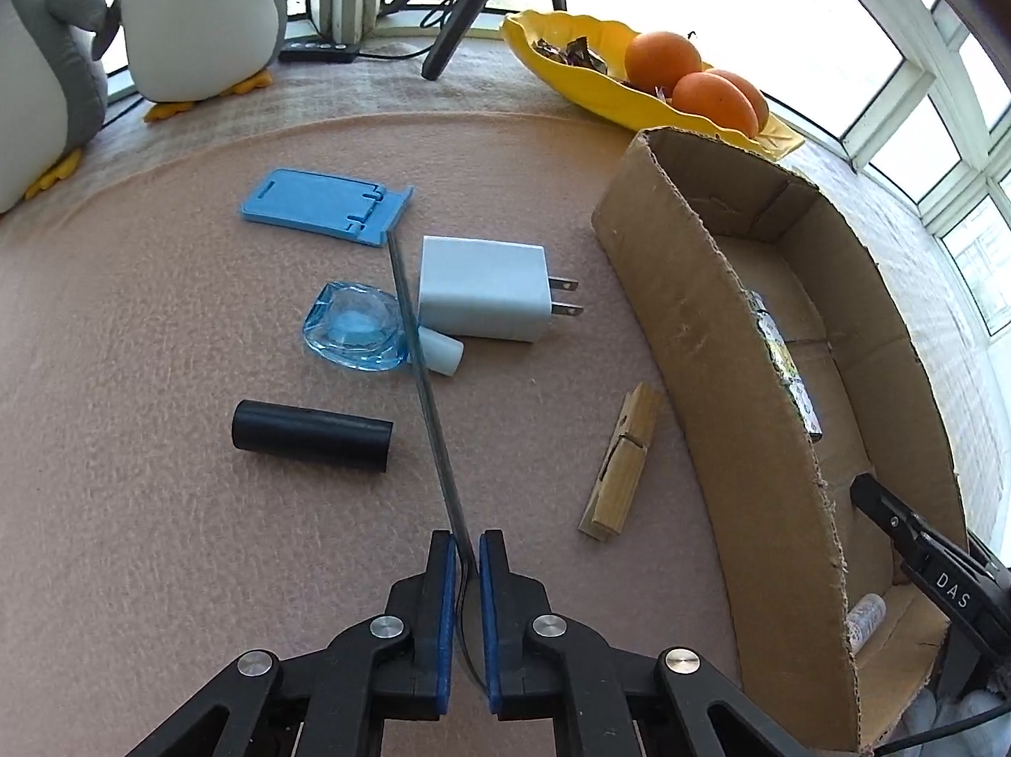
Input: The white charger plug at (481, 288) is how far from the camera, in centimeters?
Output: 13.9 centimeters
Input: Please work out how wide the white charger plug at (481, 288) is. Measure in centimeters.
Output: 4.5 centimeters
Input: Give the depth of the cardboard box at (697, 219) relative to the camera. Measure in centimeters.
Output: 11.2 centimeters
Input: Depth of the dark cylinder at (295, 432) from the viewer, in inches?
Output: 4.8 inches
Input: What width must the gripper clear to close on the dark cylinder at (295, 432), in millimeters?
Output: 16 millimeters
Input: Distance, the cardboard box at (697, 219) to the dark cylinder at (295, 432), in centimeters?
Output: 14.4 centimeters
